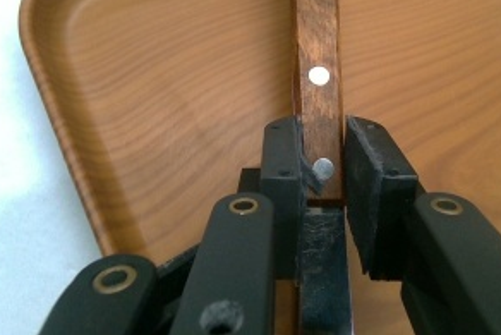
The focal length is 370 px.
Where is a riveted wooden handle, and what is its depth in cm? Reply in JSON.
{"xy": [311, 91], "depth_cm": 9.6}
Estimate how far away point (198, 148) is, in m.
0.113
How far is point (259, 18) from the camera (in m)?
0.133
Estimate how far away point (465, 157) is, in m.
0.136
